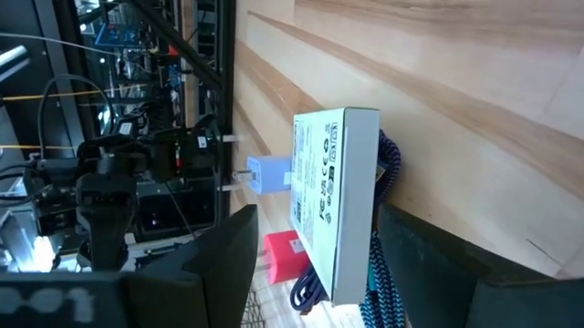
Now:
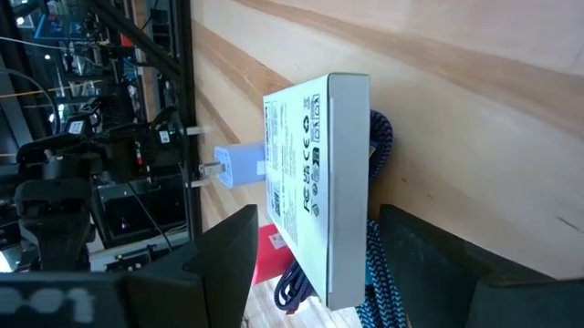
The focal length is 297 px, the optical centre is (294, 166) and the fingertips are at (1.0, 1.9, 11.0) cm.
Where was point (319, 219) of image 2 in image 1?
[331, 226]
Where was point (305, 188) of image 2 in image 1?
[321, 199]
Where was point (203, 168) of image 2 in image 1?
[236, 174]
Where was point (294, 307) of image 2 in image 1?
[307, 308]
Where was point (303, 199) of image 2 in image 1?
[319, 209]
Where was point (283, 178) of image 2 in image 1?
[305, 189]
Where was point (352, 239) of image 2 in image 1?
[357, 243]
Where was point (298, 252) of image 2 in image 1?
[313, 256]
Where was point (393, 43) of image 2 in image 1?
[406, 81]
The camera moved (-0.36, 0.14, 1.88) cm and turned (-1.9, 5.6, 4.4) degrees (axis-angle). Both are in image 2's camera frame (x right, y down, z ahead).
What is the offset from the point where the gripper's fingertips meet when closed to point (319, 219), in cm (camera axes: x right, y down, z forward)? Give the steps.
Same point in image 1: (331, 226)
Lens distortion: small
Corrected for the turn = (331, 226) rotated by (1.9, -5.6, -4.4) degrees = (306, 214)
Disparity in x = 306 - 319 = -13 px
Pixels from centre = 306 - 294 = 12 px
Depth = (focal length * move right - pixels from centre * move ahead) / disparity = (297 * (-0.36) - 12 * 1.88) / (-13) = (-106.92 - 22.56) / (-13) = -129.48 / (-13) = 10.0 cm
Right of the camera = (x - centre x) * depth / focal length = (319 - 294) * 10.0 / 297 = 0.8 cm
Down from the camera = (y - centre y) * depth / focal length = (219 - 166) * 10.0 / 297 = 1.8 cm
Offset = (right, down, depth) - fingertips = (0.8, 1.8, 10.0) - (1.0, 1.9, 11.0) = (-0.2, -0.1, -1.0) cm
Would the fingertips close on that exact spot? yes
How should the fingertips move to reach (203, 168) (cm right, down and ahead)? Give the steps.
Same point in image 1: (236, 174)
Lens distortion: small
Corrected for the turn = (236, 174) rotated by (1.9, -5.6, -4.4) degrees = (206, 170)
Disparity in x = 206 - 203 = 3 px, too small to triangulate
Depth by eye: about 20.3 cm
Right of the camera = (x - centre x) * depth / focal length = (203 - 294) * 20.3 / 297 = -6.2 cm
Down from the camera = (y - centre y) * depth / focal length = (168 - 166) * 20.3 / 297 = 0.1 cm
Offset = (right, down, depth) - fingertips = (-6.2, 0.1, 20.3) - (1.0, 1.9, 11.0) = (-7.2, -1.8, 9.3) cm
Would the fingertips close on that exact spot? no
